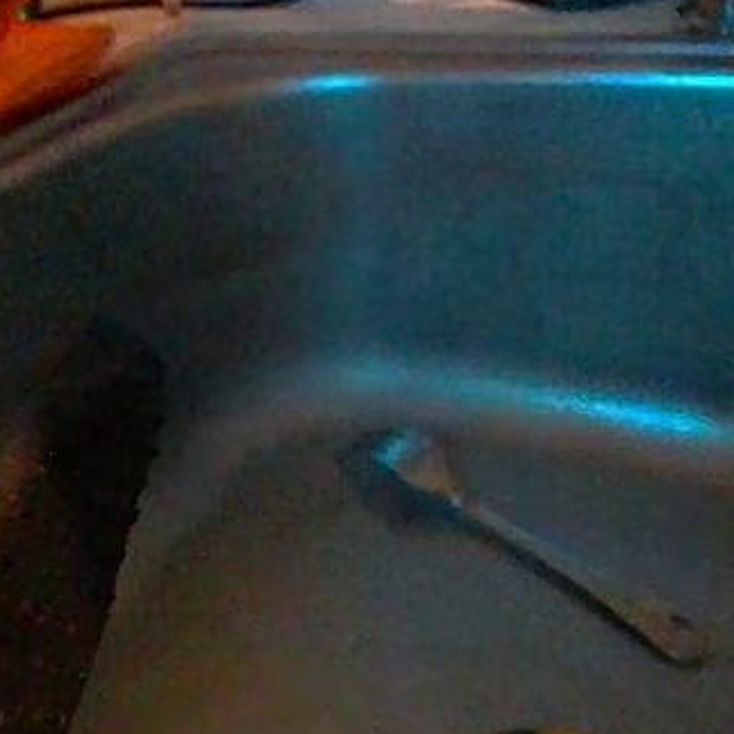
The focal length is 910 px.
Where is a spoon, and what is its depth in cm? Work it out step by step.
Location: (398, 473)
Endpoints: (352, 445), (689, 620)
Apparent span = √((689 − 352)² + (620 − 445)²) = 380 px
Physical span ≈ 17.1 cm
Depth = focal length × physical span / apparent span = 910 × 17.1 / 380 = 41.0 cm
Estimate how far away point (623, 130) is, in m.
0.373
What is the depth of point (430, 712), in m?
0.334
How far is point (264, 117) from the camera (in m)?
0.414
